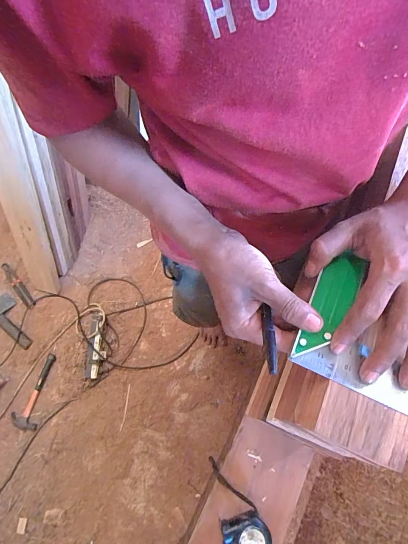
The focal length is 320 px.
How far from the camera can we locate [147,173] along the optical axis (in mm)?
318

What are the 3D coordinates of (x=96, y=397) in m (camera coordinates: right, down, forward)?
(-0.412, 0.482, 1.206)

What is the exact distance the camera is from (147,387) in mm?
1227

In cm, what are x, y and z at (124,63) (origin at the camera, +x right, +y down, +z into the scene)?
(-4.7, -12.2, 18.8)

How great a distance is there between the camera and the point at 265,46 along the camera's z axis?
17.2 cm

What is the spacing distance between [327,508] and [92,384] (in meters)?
0.874

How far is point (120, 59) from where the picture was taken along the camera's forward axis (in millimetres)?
186

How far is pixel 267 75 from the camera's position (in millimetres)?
189

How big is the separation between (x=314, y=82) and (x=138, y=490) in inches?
51.96

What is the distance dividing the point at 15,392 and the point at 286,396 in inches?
48.68

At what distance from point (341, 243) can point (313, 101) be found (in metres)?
0.126

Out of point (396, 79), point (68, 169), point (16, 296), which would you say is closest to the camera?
point (396, 79)

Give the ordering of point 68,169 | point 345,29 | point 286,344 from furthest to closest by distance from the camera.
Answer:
point 68,169, point 286,344, point 345,29

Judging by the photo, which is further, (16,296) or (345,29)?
(16,296)

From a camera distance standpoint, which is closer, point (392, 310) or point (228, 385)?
point (392, 310)

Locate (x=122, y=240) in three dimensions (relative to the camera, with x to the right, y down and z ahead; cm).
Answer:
(-37.3, -13.8, 144.5)

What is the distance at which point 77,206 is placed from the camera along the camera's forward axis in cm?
130.9

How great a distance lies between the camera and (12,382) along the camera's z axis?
4.059 feet

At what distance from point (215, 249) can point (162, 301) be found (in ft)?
3.566

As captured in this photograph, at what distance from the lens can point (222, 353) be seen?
1.258m

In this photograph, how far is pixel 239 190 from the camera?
0.317m

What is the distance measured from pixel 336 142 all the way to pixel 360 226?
0.087 metres
